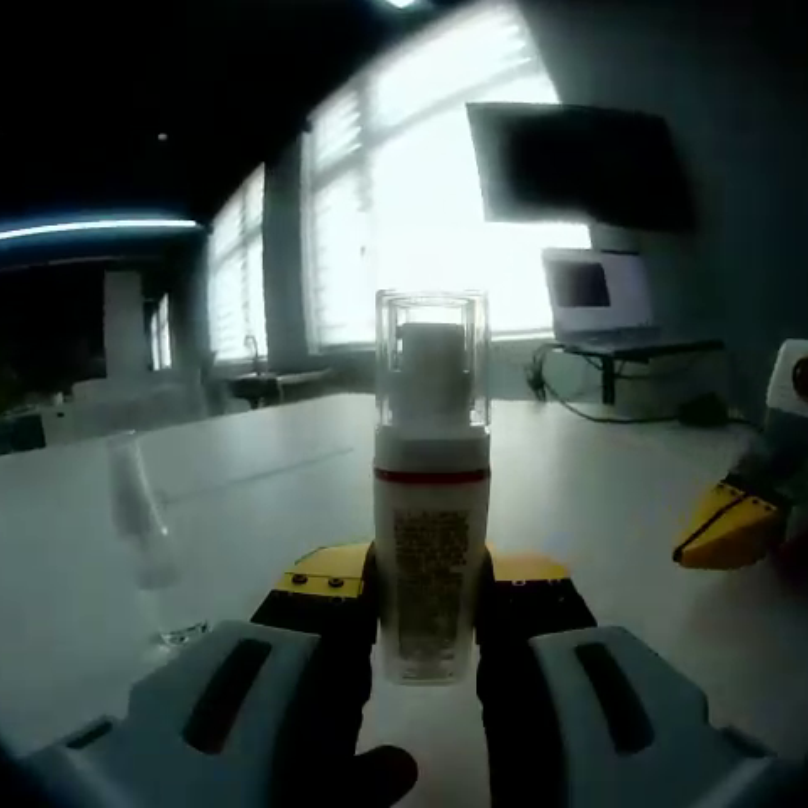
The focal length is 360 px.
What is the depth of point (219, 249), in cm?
335.0
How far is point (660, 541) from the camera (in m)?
0.19
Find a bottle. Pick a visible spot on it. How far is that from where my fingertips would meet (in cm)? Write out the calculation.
Where the fingertips would meet: pixel (406, 530), depth ≈ 12.4 cm
Bottle: pixel (430, 467), depth ≈ 7.9 cm
Forward = object depth - fingertip depth = 7.9 - 12.4 = -4.5 cm
Right of the fingertips ≈ 0.6 cm
Down from the fingertips ≈ -3.4 cm
Straight-line distance = √(forward² + right² + down²) = √((-4.5)² + 0.6² + (-3.4)²) = 5.7 cm
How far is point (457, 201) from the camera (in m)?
1.41
